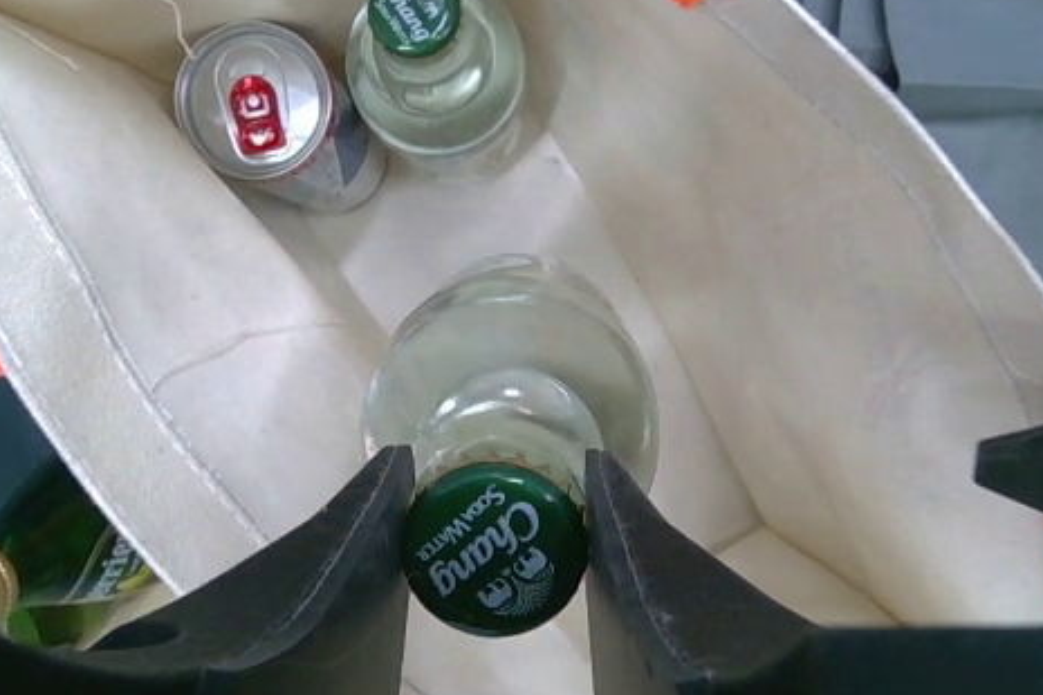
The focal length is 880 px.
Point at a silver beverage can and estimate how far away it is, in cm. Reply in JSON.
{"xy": [259, 106], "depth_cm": 28.8}
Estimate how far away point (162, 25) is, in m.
0.253
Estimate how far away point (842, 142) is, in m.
0.203
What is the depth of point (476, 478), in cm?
12.2
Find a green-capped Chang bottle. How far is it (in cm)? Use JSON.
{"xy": [434, 50], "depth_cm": 25.5}
